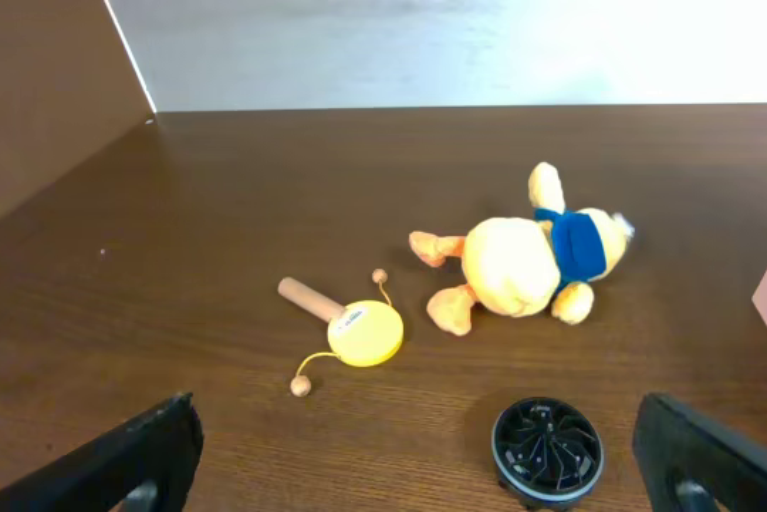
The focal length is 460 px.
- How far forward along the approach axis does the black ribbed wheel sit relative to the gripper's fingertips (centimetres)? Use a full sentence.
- Moving straight along its axis, the tool tip reaches the level of the black ribbed wheel after 8.6 cm.
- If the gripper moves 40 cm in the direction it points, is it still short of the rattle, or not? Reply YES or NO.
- NO.
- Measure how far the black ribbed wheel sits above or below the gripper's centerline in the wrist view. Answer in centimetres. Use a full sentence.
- Viewed through the wrist-mounted camera, the black ribbed wheel is displaced vertically from the gripper's boresight by 10.4 cm down.
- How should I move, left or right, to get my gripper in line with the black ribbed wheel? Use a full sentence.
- In the photo, the black ribbed wheel is found to the right of the gripper.
